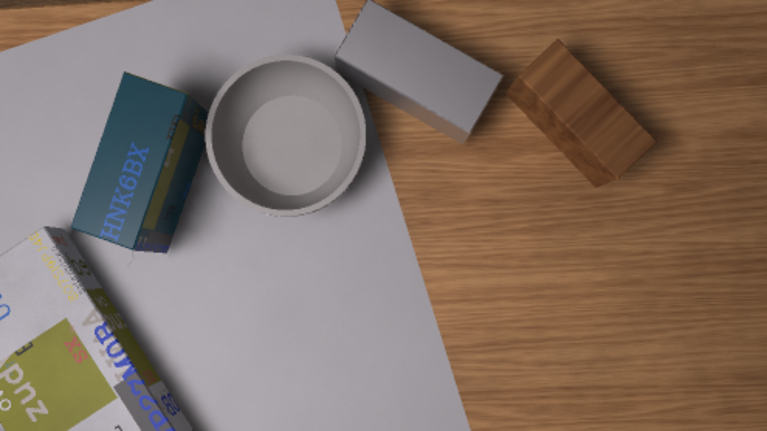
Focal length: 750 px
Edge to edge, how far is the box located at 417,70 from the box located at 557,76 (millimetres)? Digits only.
6
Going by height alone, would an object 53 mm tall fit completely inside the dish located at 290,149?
no
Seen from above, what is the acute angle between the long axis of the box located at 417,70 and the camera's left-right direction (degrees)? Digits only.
30
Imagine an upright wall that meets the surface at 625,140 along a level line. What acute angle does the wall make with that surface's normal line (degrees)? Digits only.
0
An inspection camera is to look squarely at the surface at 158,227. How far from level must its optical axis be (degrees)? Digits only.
0
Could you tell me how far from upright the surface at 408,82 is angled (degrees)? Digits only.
90
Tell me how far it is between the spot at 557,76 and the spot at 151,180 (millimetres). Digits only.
205
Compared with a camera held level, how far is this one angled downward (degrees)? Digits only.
86
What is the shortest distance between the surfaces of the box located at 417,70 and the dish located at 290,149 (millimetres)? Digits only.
6
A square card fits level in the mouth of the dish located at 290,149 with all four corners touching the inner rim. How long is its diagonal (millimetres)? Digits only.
76
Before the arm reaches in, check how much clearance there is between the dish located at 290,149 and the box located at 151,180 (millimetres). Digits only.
5
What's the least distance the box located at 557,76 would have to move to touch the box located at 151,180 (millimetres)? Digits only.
160
